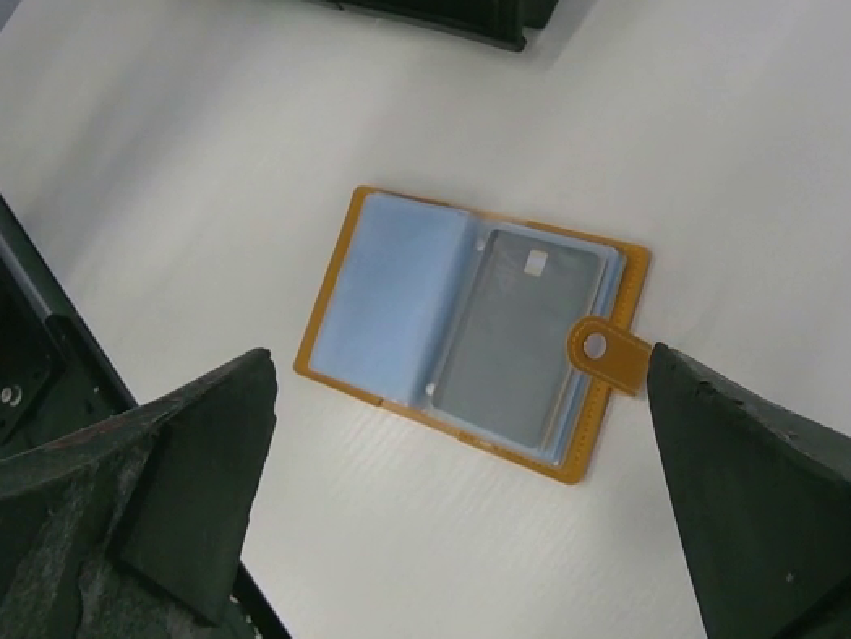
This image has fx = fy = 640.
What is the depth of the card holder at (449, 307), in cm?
28.9
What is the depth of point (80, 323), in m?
0.429
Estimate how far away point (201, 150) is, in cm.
41.4
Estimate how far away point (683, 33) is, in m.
0.290
